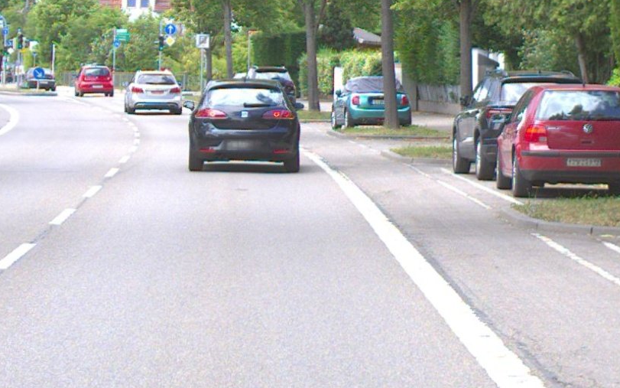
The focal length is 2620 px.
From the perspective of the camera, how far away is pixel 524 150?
3484 centimetres

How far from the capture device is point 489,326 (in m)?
16.1

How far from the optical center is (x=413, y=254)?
22.3 m

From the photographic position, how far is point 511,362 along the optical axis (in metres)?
14.3

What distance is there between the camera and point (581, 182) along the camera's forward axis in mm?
32693

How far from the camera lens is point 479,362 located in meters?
14.2

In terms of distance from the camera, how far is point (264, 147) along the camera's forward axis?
39.4 meters

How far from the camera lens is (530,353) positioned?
48.2 feet

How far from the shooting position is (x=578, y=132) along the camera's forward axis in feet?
106
